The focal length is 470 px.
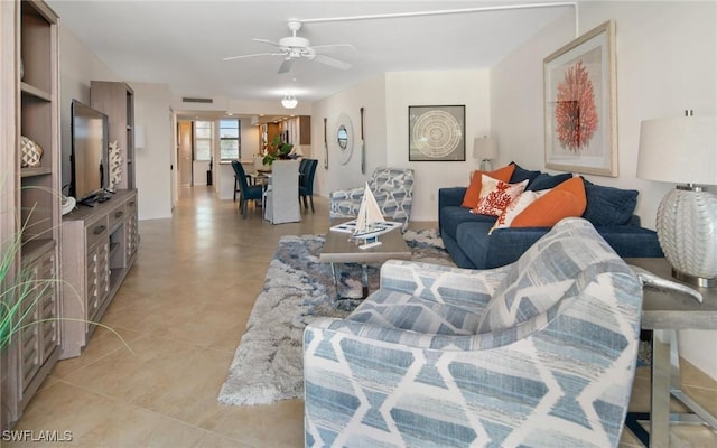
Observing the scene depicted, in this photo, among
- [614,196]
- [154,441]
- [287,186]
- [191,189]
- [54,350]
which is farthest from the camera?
[191,189]

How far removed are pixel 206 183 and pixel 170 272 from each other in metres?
13.0

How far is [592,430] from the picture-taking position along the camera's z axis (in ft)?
4.03

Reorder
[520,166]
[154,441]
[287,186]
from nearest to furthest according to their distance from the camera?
1. [154,441]
2. [520,166]
3. [287,186]

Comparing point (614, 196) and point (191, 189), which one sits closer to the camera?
point (614, 196)

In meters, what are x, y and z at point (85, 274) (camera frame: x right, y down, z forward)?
(-1.57, 0.29, 2.67)

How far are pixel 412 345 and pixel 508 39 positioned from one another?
188 inches

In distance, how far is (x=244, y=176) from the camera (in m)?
8.36

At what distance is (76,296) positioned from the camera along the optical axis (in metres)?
2.62

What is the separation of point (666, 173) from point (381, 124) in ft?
18.7

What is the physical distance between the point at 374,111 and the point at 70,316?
5850 millimetres

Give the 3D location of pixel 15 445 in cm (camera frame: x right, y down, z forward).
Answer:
(-133, 86, 180)

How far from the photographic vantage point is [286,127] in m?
13.5

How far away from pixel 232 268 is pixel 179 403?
8.17ft

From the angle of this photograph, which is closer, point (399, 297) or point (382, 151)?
point (399, 297)

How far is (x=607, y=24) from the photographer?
341 cm

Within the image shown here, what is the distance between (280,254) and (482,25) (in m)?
3.10

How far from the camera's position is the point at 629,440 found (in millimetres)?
1815

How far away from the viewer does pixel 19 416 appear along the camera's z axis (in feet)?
6.30

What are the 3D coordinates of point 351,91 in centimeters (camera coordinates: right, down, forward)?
(-14, -247, 866)

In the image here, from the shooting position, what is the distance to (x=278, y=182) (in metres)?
7.29

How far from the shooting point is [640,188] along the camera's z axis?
10.2 feet

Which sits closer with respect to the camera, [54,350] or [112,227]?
[54,350]
